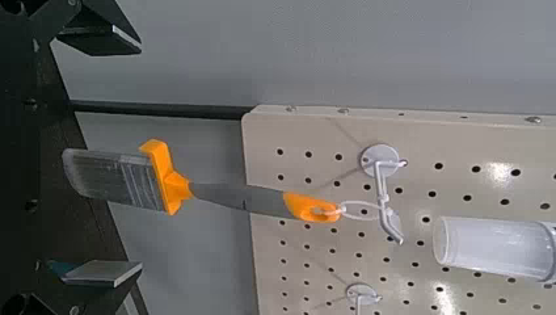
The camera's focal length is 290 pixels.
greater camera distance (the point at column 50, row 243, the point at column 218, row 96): The point at column 50, row 243
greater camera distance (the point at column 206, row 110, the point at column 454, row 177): The point at column 206, row 110
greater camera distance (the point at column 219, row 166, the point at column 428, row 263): The point at column 219, row 166
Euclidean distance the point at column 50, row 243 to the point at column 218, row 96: 31.7 cm
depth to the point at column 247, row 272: 42.4 cm
